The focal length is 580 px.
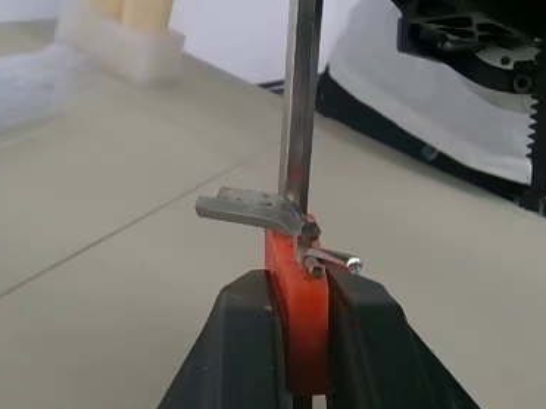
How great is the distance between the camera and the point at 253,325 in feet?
0.243

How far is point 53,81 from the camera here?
57.6 centimetres

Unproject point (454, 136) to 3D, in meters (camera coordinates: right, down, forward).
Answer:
(0.222, -0.084, 0.729)

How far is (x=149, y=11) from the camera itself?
687 millimetres

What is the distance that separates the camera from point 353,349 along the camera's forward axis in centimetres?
7.1

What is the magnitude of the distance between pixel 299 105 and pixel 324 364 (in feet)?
0.135

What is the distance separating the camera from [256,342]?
0.233ft

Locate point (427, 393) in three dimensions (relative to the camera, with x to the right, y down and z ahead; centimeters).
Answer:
(1.8, 2.2, 6.6)

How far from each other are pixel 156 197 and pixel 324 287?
0.399 meters

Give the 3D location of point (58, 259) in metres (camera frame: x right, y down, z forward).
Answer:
(-0.139, 0.036, 0.367)

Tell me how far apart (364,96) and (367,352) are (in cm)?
70.9

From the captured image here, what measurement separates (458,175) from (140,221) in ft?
1.485

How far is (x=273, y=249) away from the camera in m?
0.095

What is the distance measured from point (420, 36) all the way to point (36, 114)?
0.463m

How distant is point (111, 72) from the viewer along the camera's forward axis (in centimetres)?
69.4

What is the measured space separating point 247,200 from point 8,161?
412 millimetres

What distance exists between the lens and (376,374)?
0.220 ft

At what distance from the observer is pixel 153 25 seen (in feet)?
2.284
